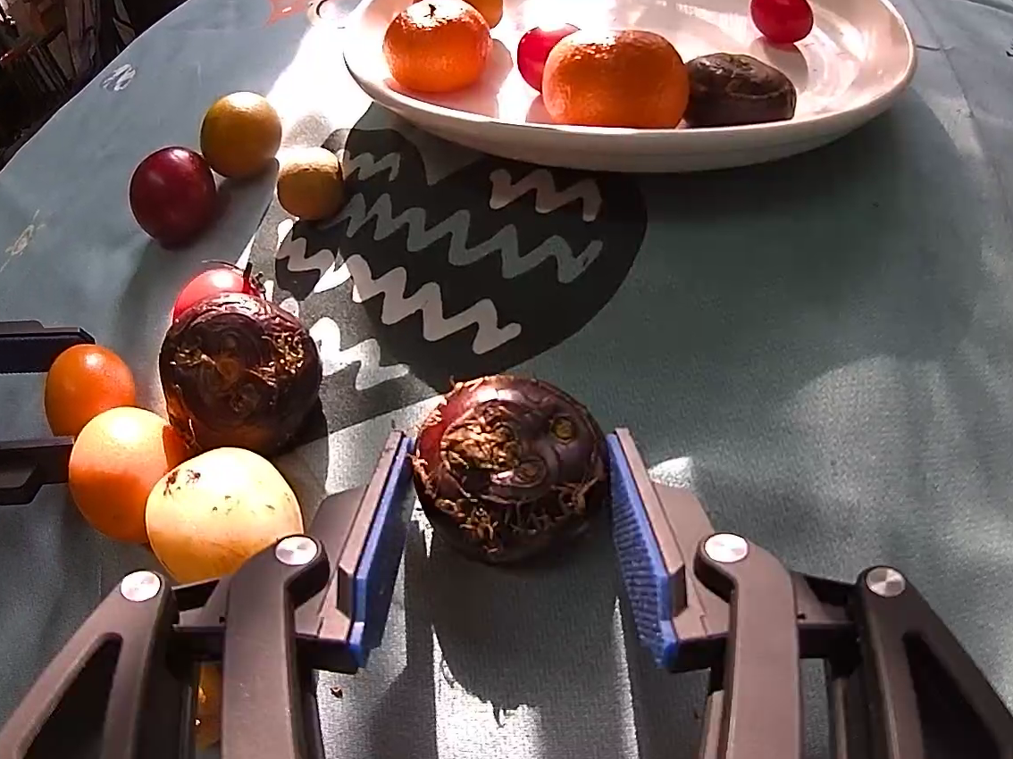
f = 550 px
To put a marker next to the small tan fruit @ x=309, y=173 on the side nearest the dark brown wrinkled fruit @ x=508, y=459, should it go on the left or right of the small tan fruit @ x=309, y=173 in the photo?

Right

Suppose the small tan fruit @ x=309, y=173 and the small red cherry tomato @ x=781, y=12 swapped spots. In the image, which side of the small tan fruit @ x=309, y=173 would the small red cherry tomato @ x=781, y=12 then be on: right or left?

Left

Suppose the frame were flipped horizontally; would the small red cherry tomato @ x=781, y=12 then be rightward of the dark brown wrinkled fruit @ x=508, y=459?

No

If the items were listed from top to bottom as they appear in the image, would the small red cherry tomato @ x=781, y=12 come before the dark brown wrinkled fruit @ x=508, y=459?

Yes

